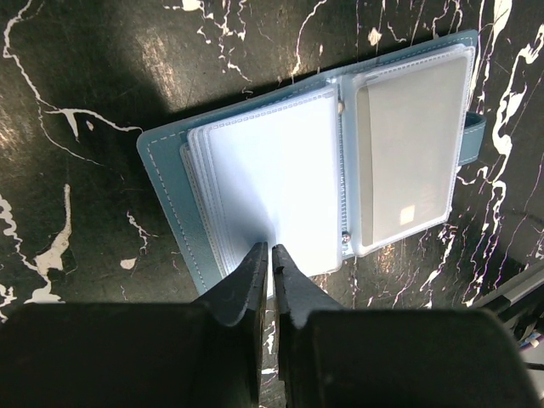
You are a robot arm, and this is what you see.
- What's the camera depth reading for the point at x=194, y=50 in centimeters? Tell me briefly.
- Roughly 11 cm.
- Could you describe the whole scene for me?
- An open blue holder with white stitching and clear or whitish plastic sleeves rests on a black surface with white marble-like veins. The dark fingers of a gripper reach in from the bottom of the view. Some less distinct objects are partly visible at the lower right edge.
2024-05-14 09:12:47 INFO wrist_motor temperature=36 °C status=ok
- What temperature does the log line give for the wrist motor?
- 36 °C
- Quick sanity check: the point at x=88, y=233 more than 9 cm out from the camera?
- Yes.
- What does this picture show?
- A blue, stitched card holder with clear plastic sleeves lies open on a dark marbled surface, with a black gripper in front of it.
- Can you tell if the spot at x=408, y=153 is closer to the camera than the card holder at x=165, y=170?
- No.
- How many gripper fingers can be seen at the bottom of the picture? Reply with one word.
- Two
